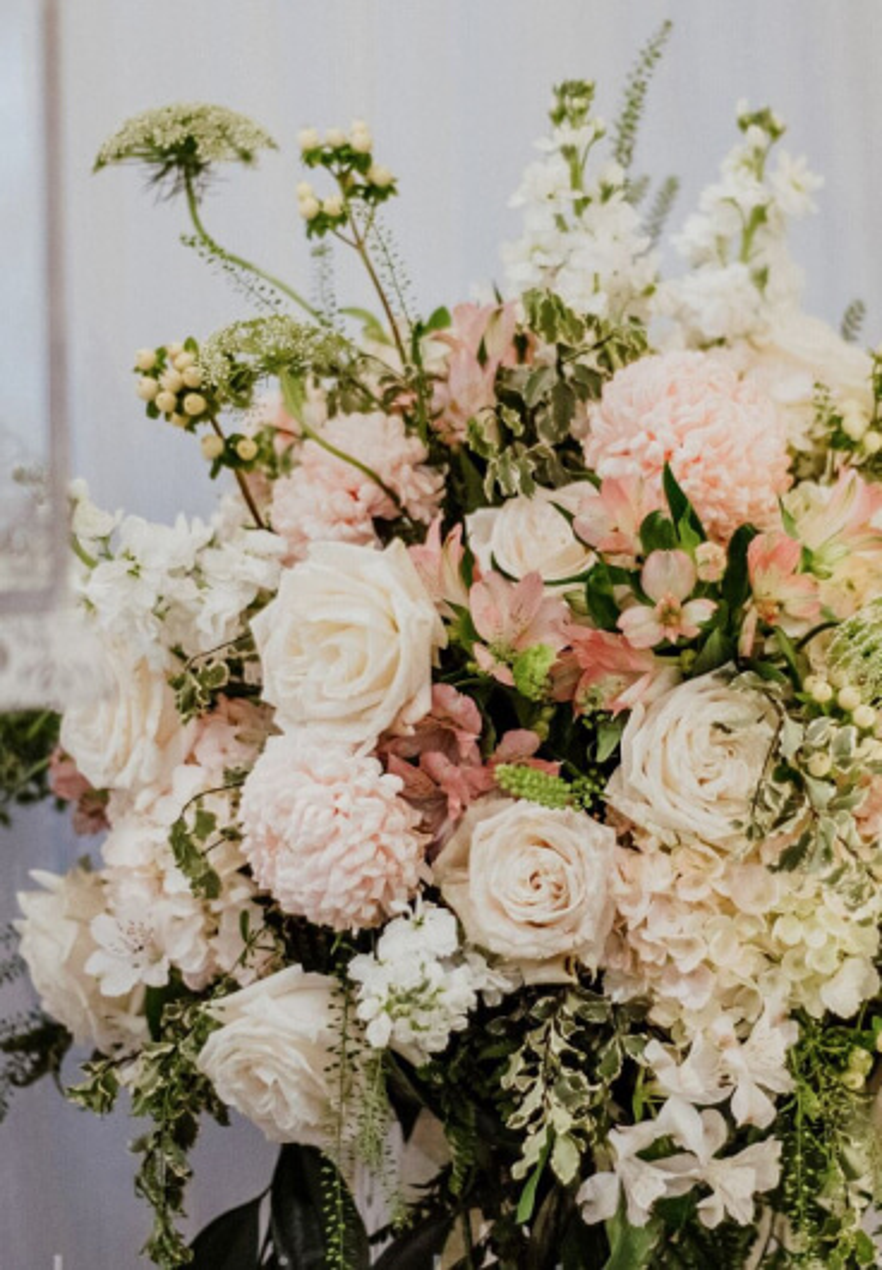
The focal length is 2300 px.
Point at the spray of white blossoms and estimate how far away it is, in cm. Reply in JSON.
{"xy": [423, 983], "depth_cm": 100.7}
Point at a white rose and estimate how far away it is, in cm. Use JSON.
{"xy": [348, 643], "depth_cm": 104.7}
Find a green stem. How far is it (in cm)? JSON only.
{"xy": [377, 288], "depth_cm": 114.6}
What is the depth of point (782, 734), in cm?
101.0
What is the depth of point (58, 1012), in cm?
117.0
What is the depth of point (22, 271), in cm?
121.7
